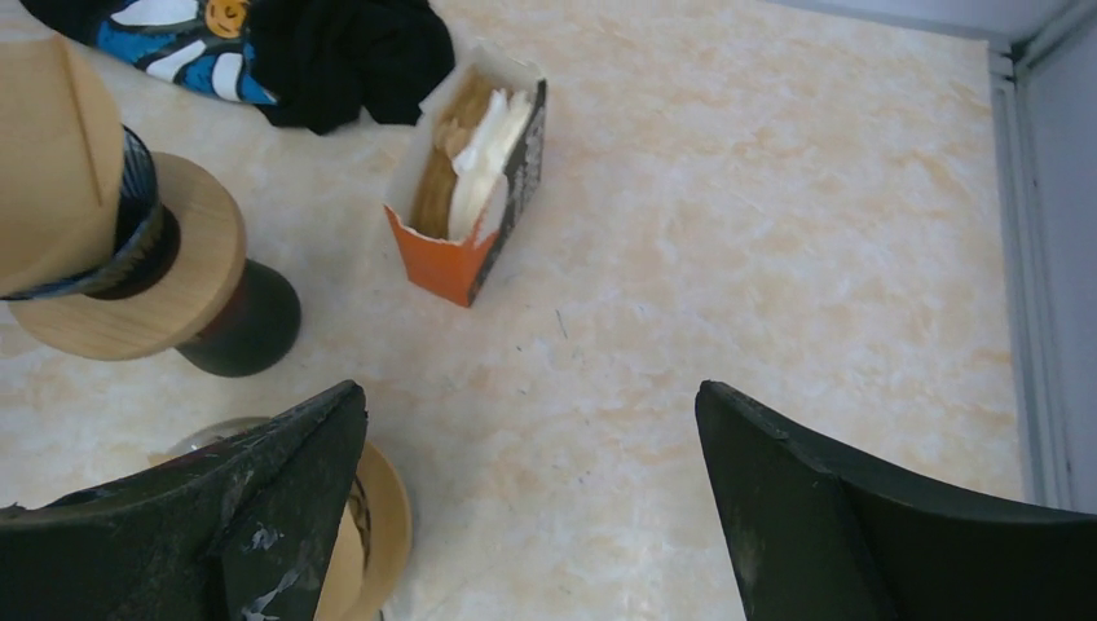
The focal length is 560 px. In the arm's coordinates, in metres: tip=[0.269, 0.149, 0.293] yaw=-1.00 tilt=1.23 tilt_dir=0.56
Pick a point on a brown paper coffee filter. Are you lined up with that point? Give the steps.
Brown paper coffee filter: pixel (58, 110)
Where the gripper would land if lowered vertically: (526, 478)
Offset right in the image: about -0.202 m
Offset up in the image: about 0.129 m
Image right, in the arm's axes = (cos(yaw), sin(yaw)) = (cos(-1.00), sin(-1.00)) = (0.540, -0.841)
Image up, in the arm's axes = (-sin(yaw), cos(yaw)) = (0.841, 0.540)
Move = offset right * image right + offset up * image up = -0.202 * (0.540, -0.841) + 0.129 * (0.841, 0.540) = (-0.001, 0.240) m
Goal = tip + move = (0.269, 0.149) + (-0.001, 0.240) = (0.268, 0.389) m
Distance to move = sqrt((-0.001)^2 + 0.240^2) = 0.240 m
Lined up (within 0.02 m)? 0.240 >= 0.02, so no
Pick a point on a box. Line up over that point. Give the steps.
Box: pixel (446, 265)
Where the gripper would land if lowered vertically: (526, 478)
Offset right in the image: about -0.055 m
Offset up in the image: about 0.124 m
Image right, in the arm's axes = (cos(yaw), sin(yaw)) = (cos(-1.00), sin(-1.00)) = (0.540, -0.841)
Image up, in the arm's axes = (-sin(yaw), cos(yaw)) = (0.841, 0.540)
Move = offset right * image right + offset up * image up = -0.055 * (0.540, -0.841) + 0.124 * (0.841, 0.540) = (0.075, 0.113) m
Goal = tip + move = (0.269, 0.149) + (0.075, 0.113) = (0.344, 0.262) m
Distance to move = sqrt(0.075^2 + 0.113^2) = 0.136 m
Lined up already (within 0.02 m)? 0.136 >= 0.02, so no
